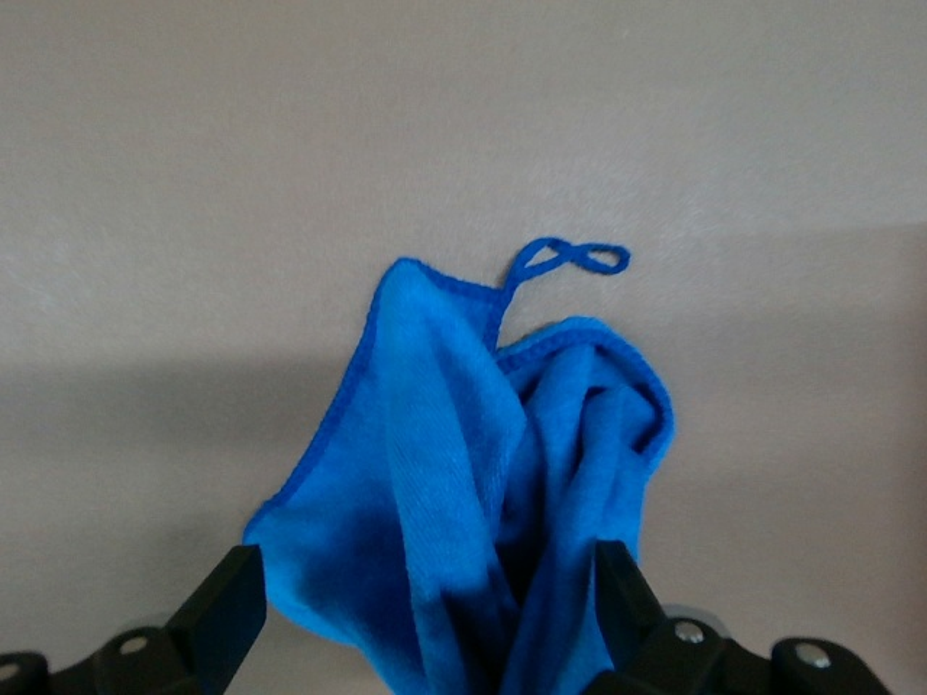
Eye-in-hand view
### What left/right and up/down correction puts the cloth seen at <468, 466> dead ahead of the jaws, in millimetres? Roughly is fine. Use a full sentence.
The in-plane displacement between the gripper axis and the cloth seen at <468, 466> amounts to 11 mm to the right and 30 mm up.

